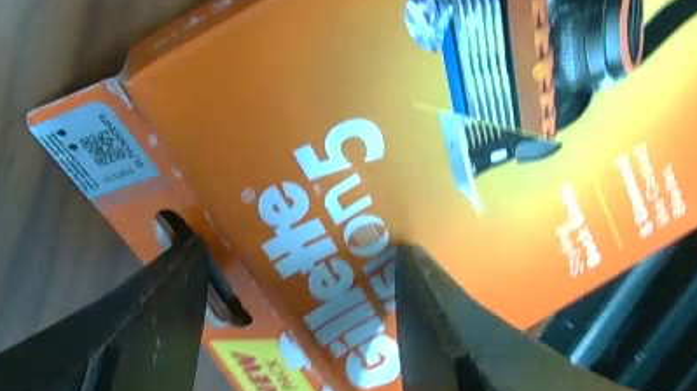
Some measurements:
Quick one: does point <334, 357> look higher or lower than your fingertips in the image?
lower
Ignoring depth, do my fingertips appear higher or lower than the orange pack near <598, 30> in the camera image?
lower
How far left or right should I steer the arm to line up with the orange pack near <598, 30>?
6.2 cm to the right
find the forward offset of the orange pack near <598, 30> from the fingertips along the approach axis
3.0 cm
